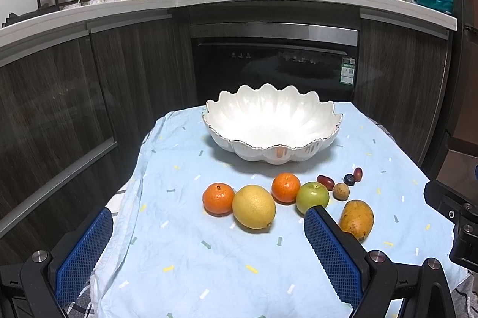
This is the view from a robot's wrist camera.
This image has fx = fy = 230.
Let's figure out how wide the lemon located at (254, 207) is.

roughly 5.5cm

Which is nearer in depth, the built-in oven located at (309, 58) or the light blue cloth?

the light blue cloth

How far is the light blue cloth located at (191, 293) to the green apple located at (313, 193)?

roughly 19.8cm

